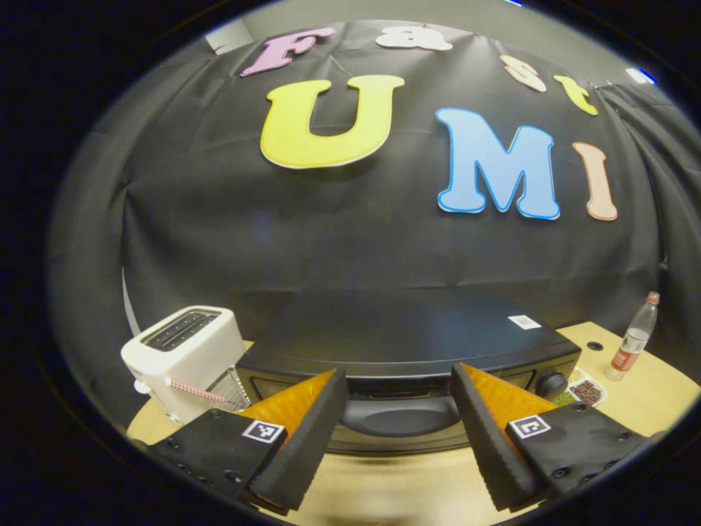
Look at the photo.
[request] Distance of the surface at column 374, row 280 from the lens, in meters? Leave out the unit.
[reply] 0.523
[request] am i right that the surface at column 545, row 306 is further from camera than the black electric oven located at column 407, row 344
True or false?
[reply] true
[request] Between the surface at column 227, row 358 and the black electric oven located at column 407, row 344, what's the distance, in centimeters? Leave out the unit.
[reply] 31.0
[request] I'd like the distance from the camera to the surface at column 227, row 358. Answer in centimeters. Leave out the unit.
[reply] 33.1
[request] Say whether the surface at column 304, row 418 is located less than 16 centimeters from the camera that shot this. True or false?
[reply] true
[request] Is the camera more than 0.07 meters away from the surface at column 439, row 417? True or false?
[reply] true
